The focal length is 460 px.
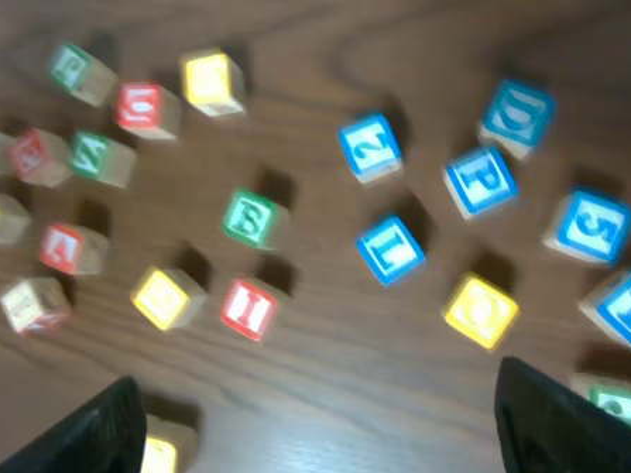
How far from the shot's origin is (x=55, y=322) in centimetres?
34.8

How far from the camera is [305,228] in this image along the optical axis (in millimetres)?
311

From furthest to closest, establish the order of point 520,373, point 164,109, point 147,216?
1. point 147,216
2. point 164,109
3. point 520,373

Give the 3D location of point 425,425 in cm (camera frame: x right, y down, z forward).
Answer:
(6.9, 11.8, 28.5)

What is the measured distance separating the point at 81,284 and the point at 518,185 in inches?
12.63

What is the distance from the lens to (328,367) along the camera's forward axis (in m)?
0.302

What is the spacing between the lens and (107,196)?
0.349 meters

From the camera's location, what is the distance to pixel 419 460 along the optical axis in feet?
0.935

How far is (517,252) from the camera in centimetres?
28.0

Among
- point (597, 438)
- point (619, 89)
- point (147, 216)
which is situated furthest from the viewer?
point (147, 216)

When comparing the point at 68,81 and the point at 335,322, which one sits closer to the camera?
the point at 335,322

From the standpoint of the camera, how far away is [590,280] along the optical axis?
0.270 metres

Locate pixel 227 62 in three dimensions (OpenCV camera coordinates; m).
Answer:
(-0.058, -0.114, 0.300)

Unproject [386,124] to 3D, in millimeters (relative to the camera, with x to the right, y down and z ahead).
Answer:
(42, -66, 273)

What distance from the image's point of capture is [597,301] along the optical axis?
0.808 feet

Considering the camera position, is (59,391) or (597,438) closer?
(597,438)

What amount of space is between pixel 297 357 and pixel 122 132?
21.6 centimetres

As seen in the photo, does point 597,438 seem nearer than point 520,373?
Yes

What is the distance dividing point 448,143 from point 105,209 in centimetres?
25.6

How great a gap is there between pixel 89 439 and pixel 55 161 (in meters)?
0.317

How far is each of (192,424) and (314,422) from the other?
8.9 cm

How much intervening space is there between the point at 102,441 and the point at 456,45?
0.981 ft

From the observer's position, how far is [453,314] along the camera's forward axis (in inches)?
10.16
